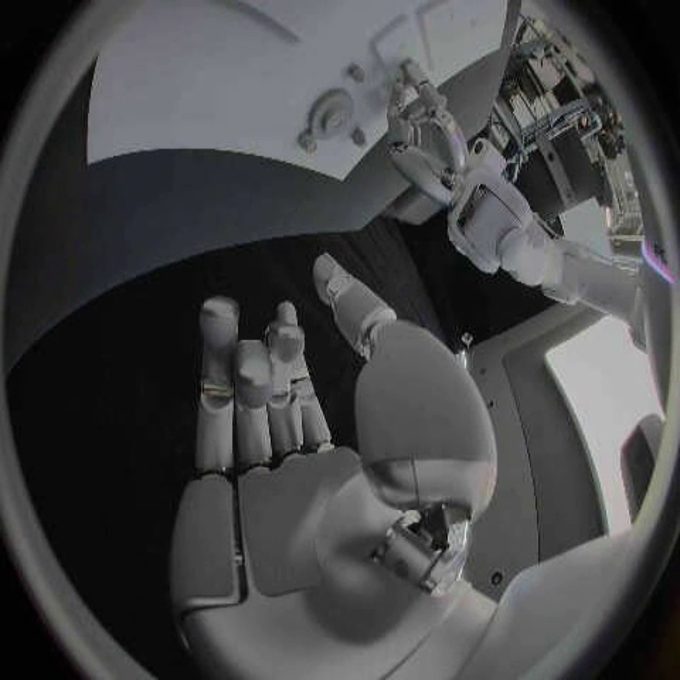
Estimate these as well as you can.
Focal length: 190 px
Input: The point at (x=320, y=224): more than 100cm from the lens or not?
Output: No.
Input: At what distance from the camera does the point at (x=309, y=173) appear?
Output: 27.6cm.
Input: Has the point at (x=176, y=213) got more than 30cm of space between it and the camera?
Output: No.
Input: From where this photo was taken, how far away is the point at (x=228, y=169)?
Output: 16.9cm.
